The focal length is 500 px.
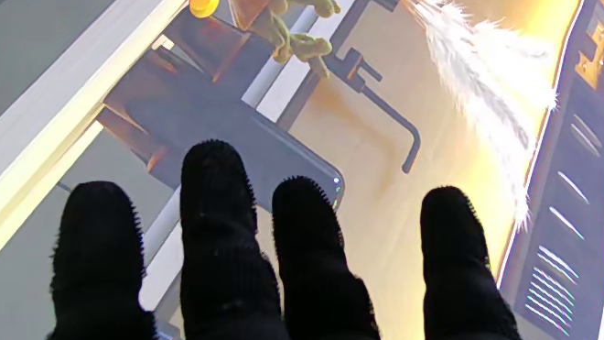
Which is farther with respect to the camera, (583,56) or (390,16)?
(583,56)

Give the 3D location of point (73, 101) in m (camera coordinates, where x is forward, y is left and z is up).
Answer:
(0.479, 0.208, 0.064)

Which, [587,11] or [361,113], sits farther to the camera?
[587,11]

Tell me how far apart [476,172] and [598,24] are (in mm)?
465

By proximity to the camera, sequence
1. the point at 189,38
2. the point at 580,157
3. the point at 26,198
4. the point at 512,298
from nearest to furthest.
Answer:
1. the point at 26,198
2. the point at 189,38
3. the point at 512,298
4. the point at 580,157

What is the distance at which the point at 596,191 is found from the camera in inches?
29.85

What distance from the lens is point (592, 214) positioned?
0.743 meters

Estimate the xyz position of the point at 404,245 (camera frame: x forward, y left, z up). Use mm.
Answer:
(585, -123, -88)

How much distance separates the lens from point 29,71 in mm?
472

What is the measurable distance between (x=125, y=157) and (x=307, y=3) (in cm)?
28.0

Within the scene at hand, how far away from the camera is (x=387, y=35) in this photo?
0.645 m

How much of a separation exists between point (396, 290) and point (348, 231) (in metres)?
0.089

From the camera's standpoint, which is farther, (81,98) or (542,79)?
(542,79)

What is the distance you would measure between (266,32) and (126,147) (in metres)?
0.202

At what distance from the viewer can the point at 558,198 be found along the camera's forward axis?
2.358ft

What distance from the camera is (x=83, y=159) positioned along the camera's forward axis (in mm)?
471

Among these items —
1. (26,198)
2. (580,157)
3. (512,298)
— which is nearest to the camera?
(26,198)

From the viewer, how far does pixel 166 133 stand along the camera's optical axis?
0.504 metres

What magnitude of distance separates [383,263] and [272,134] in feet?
0.634

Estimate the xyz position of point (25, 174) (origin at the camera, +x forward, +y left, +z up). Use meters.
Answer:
(0.452, 0.235, -0.003)

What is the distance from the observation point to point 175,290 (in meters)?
0.475

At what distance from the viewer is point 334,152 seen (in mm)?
572

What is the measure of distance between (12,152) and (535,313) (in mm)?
631
